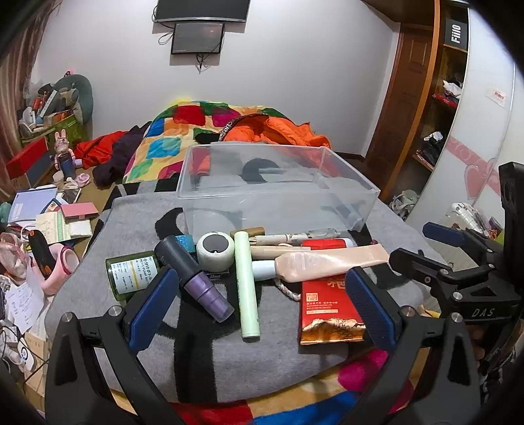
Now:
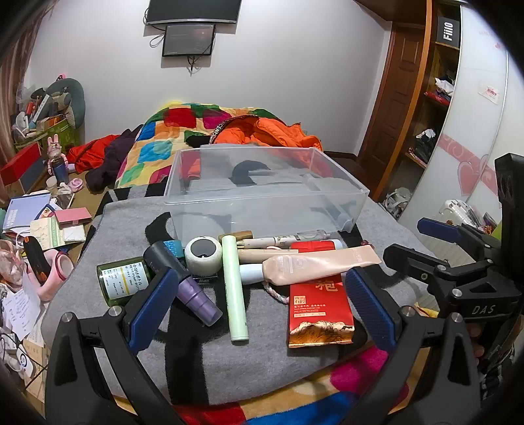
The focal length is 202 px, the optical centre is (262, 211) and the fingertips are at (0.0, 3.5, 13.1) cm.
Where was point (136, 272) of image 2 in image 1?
[147, 266]
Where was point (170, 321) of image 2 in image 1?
[180, 317]
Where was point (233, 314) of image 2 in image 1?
[244, 311]
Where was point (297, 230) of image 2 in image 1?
[308, 228]
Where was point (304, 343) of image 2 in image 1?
[316, 340]
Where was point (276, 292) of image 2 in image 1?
[287, 288]
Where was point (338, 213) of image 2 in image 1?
[348, 213]
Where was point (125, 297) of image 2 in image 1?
[133, 293]
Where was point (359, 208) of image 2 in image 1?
[369, 207]
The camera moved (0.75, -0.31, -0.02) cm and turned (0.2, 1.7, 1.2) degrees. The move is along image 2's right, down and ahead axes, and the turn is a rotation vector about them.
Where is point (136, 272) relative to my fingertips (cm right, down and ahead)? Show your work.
Match in image 1: (147, 266)
Lens distortion: too large to triangulate
Depth by eye ≈ 14.8 cm
Right of the camera ≈ -11.2 cm
Down from the camera ≈ 5.5 cm
From the fingertips = (right, down, depth) − fingertips = (-11.2, 5.5, 14.8) − (0.0, 3.5, 13.1) = (-11.2, 2.0, 1.7) cm
Would closing now pinch that exact spot? no
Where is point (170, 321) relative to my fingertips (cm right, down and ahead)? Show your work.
Match in image 1: (180, 317)
Lens distortion: too large to triangulate
Depth by eye ≈ 15.0 cm
Right of the camera ≈ -8.3 cm
Down from the camera ≈ 10.1 cm
From the fingertips = (right, down, depth) − fingertips = (-8.3, 10.1, 15.0) − (0.0, 3.5, 13.1) = (-8.3, 6.6, 1.9) cm
Would closing now pinch that exact spot? no
